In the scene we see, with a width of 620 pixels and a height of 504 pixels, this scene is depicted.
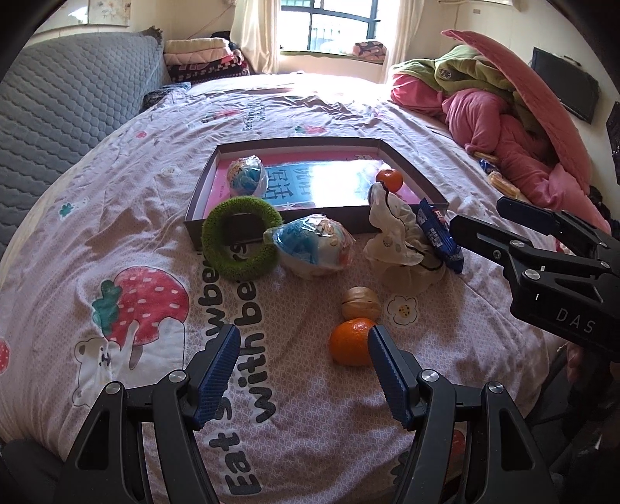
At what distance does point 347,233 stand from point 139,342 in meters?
0.199

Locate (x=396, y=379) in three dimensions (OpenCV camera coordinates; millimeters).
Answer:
(33, 41, 76)

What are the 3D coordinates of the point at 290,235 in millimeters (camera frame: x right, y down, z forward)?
(-12, -23, 176)

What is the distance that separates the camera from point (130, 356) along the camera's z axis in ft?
0.482

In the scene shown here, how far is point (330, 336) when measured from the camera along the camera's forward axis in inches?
6.59

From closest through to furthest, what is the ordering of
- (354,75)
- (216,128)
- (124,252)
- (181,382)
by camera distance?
1. (181,382)
2. (124,252)
3. (216,128)
4. (354,75)

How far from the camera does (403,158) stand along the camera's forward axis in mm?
340

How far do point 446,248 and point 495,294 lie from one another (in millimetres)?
97

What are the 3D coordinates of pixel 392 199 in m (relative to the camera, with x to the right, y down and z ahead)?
(0.073, -0.057, 0.190)

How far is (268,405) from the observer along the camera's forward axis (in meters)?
0.145

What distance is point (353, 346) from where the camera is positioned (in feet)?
0.508

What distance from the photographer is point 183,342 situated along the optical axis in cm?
16.5

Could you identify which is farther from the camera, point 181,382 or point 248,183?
point 248,183

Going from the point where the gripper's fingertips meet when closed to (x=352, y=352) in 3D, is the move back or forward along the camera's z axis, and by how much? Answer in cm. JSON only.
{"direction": "forward", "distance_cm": 2.4}

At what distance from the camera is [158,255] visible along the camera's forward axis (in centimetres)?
22.6

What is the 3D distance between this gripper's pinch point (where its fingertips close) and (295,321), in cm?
6.1

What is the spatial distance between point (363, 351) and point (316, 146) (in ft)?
1.191

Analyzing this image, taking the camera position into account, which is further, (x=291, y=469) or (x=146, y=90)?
(x=146, y=90)

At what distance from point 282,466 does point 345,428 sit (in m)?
0.052

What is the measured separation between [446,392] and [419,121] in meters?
0.893

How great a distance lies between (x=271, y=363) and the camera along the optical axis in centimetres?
16.4

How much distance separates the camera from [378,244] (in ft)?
0.619

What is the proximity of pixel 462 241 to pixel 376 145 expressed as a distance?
358mm

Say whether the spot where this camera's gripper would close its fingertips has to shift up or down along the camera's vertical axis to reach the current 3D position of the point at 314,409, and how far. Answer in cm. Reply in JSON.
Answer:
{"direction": "down", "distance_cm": 6.4}

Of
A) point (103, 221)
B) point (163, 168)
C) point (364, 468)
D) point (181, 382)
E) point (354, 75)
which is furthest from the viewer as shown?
point (354, 75)

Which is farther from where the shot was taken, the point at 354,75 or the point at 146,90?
the point at 354,75

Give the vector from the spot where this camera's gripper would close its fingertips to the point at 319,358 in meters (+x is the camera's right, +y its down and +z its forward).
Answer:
(0.010, 0.034, 0.039)
